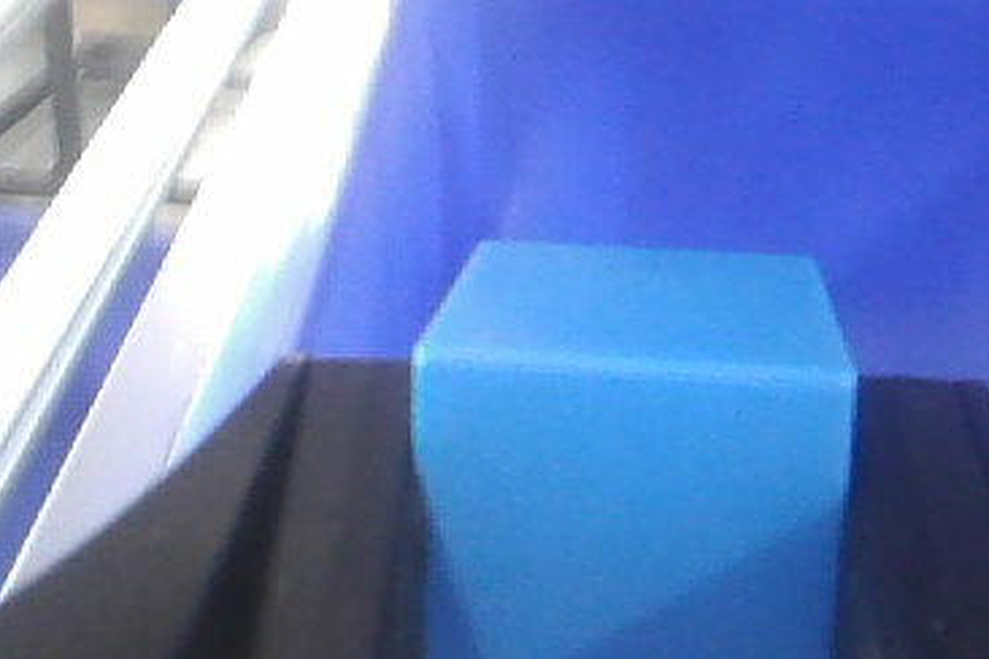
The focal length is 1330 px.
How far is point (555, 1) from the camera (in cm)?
56.1
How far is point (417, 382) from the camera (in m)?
0.104
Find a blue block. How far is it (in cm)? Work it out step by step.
Pixel: (633, 414)
Edge pixels: (428, 490), (841, 512)
Size in the image = √((841 − 428)² + (512 − 490)²) = 414 px
Physical size ≈ 3.2 cm
Depth = focal length × physical size / size in the image = 1330 × 3.2 / 414 = 10.3 cm
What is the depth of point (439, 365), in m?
0.104
